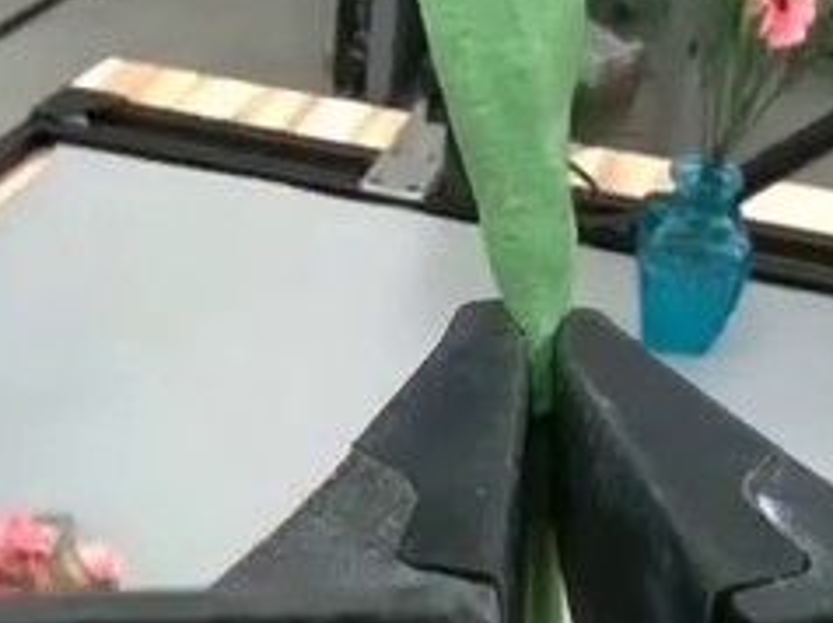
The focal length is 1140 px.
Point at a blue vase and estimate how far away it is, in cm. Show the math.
Pixel: (694, 246)
Opposite edges: (638, 255), (750, 255)
Size in the image = 750 - 638 = 112 px
Physical size ≈ 7.0 cm
Distance = focal length * physical size / size in the image = 1140 * 7.0 / 112 = 71.2 cm
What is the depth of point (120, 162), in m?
0.920
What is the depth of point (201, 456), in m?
0.633
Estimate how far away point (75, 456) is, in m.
0.626
